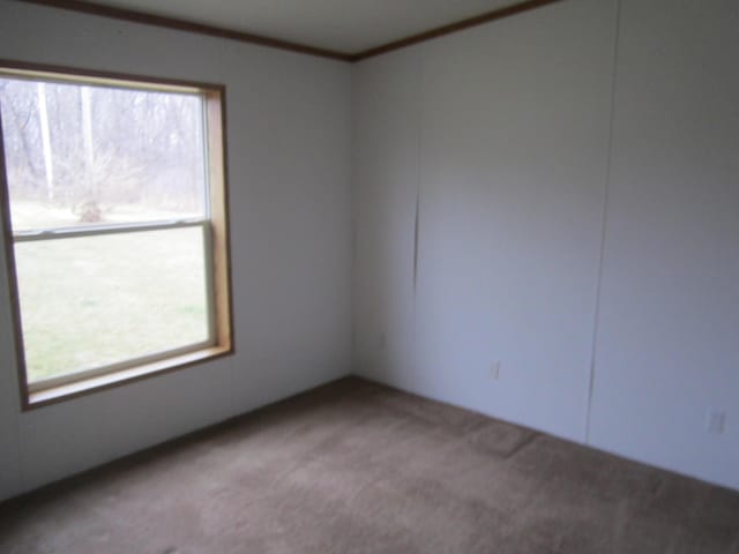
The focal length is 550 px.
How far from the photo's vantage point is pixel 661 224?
2840 mm

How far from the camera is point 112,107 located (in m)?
3.02

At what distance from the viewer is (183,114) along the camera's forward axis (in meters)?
3.34

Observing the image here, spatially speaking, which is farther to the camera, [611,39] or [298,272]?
[298,272]

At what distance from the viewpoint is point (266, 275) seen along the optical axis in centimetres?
378

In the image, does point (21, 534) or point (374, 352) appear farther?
point (374, 352)

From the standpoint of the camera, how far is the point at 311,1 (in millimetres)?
2875

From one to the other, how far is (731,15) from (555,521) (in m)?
2.47

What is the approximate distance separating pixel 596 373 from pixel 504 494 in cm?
91

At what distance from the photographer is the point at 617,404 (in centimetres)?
309

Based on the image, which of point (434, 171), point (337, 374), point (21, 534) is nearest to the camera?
point (21, 534)

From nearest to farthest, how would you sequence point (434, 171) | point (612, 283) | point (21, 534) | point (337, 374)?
point (21, 534) → point (612, 283) → point (434, 171) → point (337, 374)

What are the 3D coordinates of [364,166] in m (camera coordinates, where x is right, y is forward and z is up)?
(-0.04, 4.18, 0.83)

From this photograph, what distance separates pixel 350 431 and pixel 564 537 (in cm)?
145

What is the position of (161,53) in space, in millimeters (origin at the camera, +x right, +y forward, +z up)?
(-1162, 3076, 1246)

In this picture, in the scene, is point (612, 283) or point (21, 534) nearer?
point (21, 534)

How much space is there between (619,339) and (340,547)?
1838mm

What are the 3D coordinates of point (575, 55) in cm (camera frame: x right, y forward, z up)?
(113, 302, 121)

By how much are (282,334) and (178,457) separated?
3.64ft

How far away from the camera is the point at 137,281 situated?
10.6ft

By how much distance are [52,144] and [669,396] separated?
345cm

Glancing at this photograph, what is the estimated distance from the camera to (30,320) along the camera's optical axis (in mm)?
2842

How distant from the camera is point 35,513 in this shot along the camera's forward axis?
8.63ft
